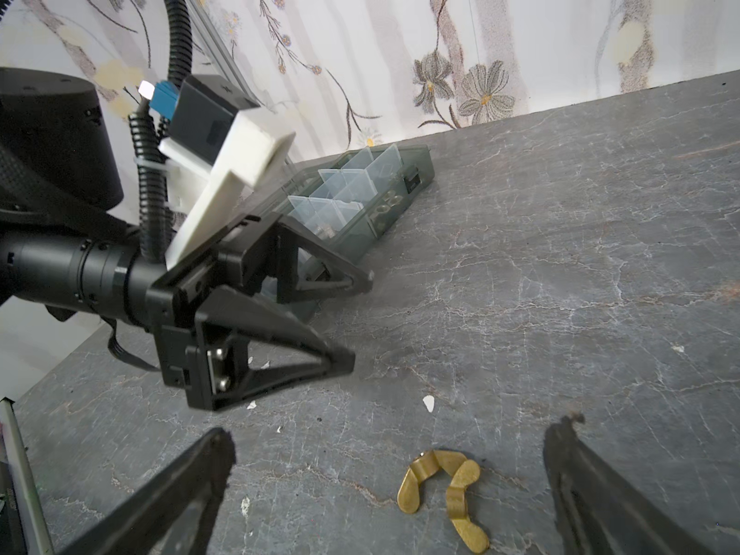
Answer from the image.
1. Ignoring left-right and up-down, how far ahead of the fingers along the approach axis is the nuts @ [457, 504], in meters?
Estimated 0.041 m.
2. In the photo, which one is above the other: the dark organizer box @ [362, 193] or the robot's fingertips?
The dark organizer box @ [362, 193] appears above the robot's fingertips in the photo.
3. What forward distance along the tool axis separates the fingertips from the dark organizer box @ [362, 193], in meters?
About 0.384 m, forward only.
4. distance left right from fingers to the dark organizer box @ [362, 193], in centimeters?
About 3.0 cm to the left.
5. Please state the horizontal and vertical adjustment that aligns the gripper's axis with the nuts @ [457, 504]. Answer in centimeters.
To line the gripper up with the nuts @ [457, 504] in its own frame, it should move 4.2 cm to the right and 10.3 cm down.
